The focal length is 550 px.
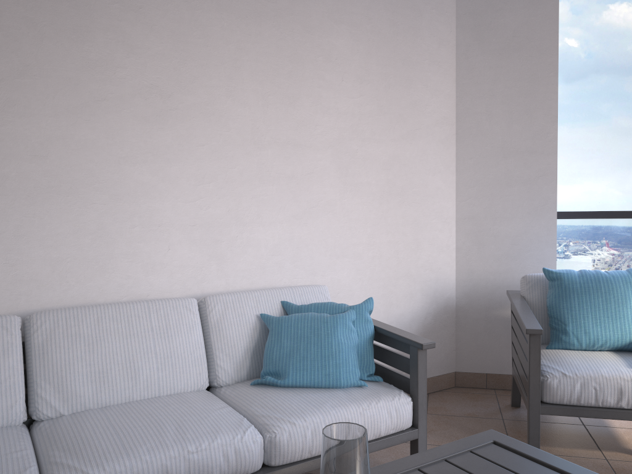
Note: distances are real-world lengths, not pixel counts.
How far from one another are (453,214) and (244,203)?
1.41 meters

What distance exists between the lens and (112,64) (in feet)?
7.59

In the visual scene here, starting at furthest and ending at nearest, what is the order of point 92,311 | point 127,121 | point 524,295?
point 524,295
point 127,121
point 92,311

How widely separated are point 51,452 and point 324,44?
2216mm

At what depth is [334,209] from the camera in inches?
115

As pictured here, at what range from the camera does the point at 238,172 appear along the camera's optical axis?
2.63 metres

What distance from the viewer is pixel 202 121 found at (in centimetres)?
253

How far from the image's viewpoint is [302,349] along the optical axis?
2.24 m

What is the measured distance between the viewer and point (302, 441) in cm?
191

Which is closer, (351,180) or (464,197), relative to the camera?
(351,180)

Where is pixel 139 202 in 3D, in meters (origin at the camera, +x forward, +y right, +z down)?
(2.39, -0.77, -0.15)

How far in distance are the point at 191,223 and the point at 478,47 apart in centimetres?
207

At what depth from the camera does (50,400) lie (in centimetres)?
195

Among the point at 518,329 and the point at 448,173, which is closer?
the point at 518,329

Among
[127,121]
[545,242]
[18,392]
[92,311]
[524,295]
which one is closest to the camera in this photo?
[18,392]

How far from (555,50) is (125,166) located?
253 centimetres

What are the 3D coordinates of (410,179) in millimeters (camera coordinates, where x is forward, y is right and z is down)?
(3206, 551, -334)

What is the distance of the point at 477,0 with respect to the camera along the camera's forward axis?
332 cm

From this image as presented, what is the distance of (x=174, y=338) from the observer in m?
2.23

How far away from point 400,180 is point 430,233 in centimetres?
39

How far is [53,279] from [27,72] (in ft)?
2.71

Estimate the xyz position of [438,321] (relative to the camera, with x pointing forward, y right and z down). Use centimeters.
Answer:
(337, 75, 52)

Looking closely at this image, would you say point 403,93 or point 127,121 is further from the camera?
point 403,93
